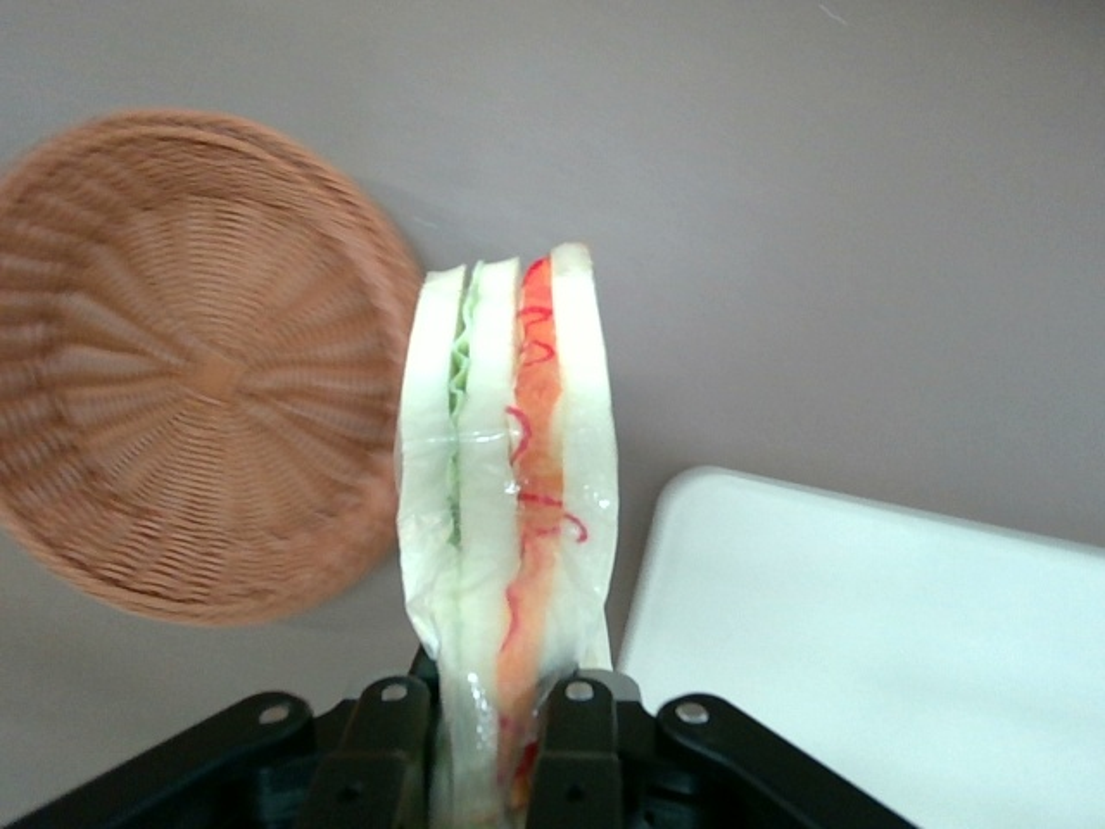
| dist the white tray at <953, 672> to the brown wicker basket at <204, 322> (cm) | 54.2 |
